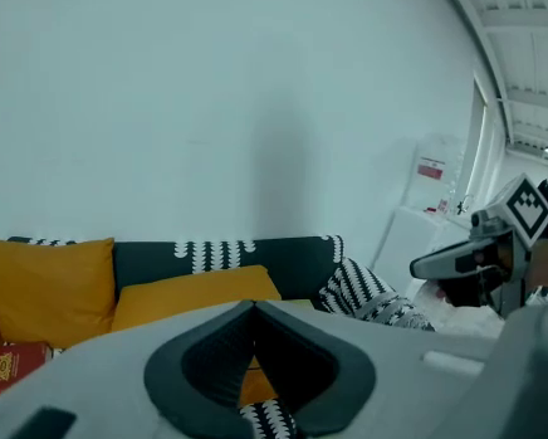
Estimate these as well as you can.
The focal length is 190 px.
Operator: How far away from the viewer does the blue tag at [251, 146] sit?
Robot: Not visible
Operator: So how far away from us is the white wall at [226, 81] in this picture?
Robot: 51.5 cm
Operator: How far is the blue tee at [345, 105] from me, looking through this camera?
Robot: Not visible
